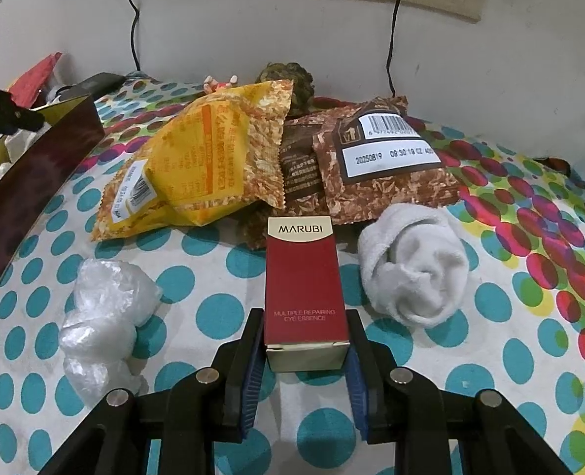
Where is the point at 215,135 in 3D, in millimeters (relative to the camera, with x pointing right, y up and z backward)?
(-40, 53, -148)

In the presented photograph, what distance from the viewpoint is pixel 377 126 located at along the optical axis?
14.4cm

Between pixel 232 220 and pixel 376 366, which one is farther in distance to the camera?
pixel 232 220

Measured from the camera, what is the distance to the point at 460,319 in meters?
0.130

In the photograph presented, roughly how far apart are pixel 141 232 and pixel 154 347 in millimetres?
76

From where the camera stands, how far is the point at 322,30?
255 mm

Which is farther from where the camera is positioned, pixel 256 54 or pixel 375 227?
pixel 256 54

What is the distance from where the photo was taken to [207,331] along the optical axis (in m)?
0.135

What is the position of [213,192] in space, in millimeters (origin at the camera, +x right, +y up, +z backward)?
(-41, 23, -152)

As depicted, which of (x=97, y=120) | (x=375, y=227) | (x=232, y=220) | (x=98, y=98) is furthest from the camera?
(x=98, y=98)

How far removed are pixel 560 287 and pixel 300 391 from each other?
17.0 centimetres

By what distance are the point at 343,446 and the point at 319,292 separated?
0.064m

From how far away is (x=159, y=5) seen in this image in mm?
299

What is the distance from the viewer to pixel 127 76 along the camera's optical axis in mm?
410

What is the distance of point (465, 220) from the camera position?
0.571 ft

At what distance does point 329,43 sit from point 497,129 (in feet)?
0.623

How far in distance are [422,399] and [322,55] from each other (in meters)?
0.314

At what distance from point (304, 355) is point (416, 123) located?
252 millimetres

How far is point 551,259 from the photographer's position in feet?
0.486

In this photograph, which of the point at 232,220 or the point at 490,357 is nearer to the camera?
the point at 490,357

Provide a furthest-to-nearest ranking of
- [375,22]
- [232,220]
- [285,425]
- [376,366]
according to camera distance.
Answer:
[375,22] → [232,220] → [285,425] → [376,366]

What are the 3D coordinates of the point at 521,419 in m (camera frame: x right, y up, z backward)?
(0.058, -0.047, -0.050)

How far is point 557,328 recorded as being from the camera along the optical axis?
116mm
